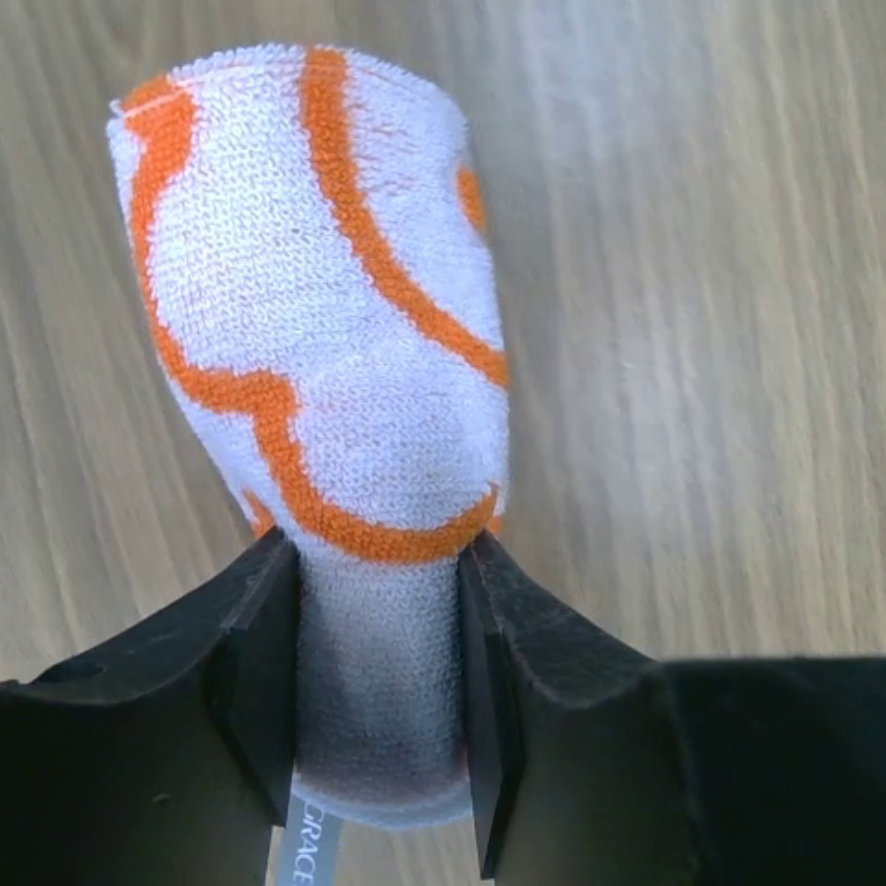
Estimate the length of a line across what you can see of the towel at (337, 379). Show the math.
Real span ≈ 13.3 cm
Edges: (268, 47), (430, 824)
Span in the image = sqrt((430 - 268)^2 + (824 - 47)^2) = 794 px
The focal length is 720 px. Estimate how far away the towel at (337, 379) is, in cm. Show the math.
Distance from the camera = focal length * real span / span in the image = 720 * 13.3 / 794 = 12.1 cm
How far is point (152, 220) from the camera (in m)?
0.113
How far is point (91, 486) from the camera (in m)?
0.171
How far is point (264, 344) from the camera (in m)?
0.113
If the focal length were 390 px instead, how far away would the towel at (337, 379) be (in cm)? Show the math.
Distance from the camera = focal length * real span / span in the image = 390 * 13.3 / 794 = 6.5 cm
